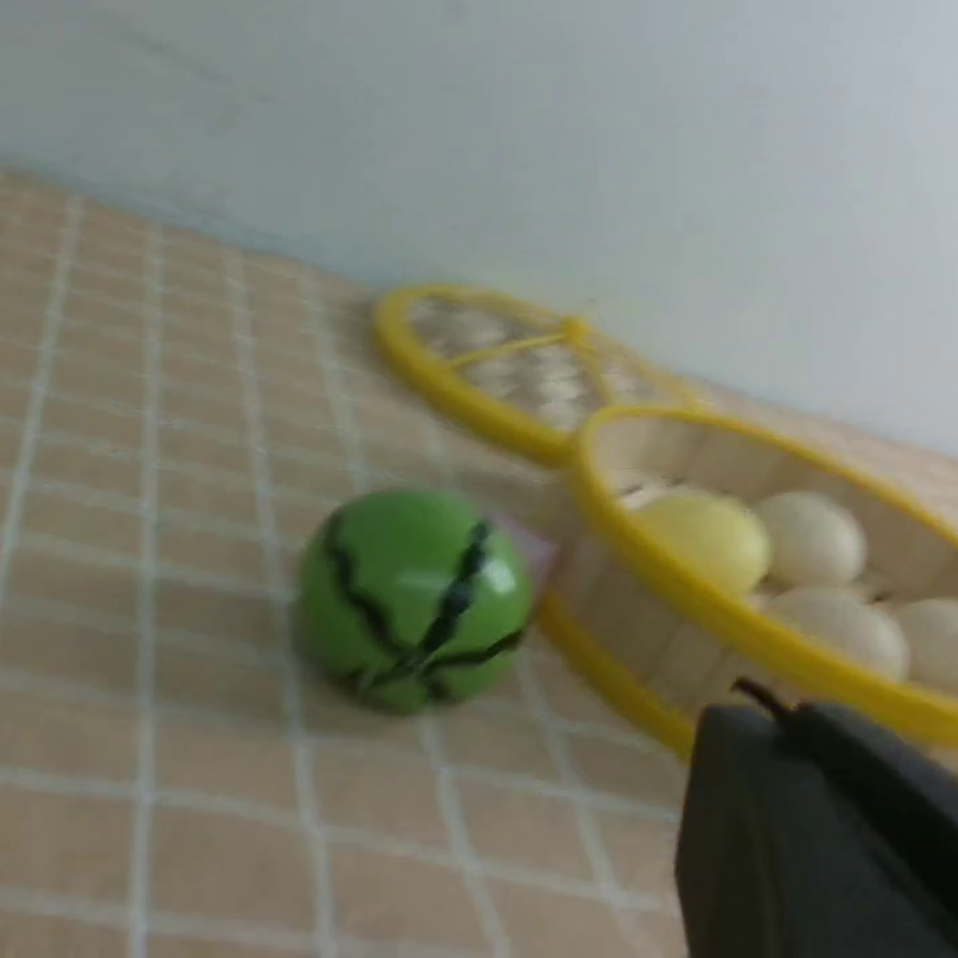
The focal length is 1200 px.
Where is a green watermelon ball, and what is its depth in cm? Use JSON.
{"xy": [413, 598], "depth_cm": 36.2}
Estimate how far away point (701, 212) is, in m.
0.816
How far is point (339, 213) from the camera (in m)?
0.791
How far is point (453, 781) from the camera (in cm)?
38.3
